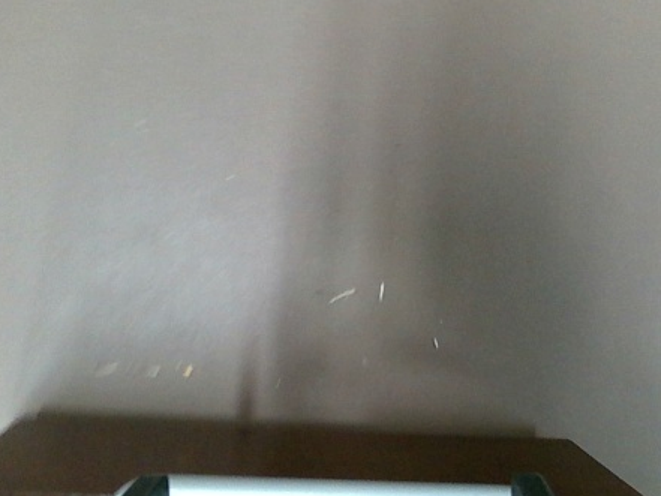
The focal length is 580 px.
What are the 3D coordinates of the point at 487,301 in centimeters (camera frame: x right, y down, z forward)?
(9.5, 3.3, 34.4)

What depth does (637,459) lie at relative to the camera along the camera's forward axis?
35.3cm

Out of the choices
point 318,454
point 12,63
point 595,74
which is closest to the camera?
point 318,454

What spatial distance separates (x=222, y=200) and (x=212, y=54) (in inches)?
3.13

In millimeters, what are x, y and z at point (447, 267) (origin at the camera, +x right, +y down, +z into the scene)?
(70, 12, 342)

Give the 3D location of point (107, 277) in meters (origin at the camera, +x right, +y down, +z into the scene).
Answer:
(-0.122, 0.017, 0.329)

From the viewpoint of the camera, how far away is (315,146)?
0.334 m

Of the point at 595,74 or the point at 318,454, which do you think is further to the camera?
the point at 595,74

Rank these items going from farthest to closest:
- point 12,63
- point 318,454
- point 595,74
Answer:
point 595,74
point 12,63
point 318,454

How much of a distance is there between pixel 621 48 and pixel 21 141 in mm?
347

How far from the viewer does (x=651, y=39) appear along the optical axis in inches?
13.55

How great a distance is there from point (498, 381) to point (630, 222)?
0.423 feet

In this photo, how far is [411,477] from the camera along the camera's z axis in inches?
9.99

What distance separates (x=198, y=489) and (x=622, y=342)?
278mm

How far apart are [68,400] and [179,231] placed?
113mm

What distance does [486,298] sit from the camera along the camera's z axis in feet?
1.129

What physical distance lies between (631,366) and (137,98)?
0.335 m

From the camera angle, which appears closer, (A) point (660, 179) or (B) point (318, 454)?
(B) point (318, 454)

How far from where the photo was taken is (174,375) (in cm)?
33.4

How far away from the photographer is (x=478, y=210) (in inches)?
13.45

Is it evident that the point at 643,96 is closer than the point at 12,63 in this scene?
No

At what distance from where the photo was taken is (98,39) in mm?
324

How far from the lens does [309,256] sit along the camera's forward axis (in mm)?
336
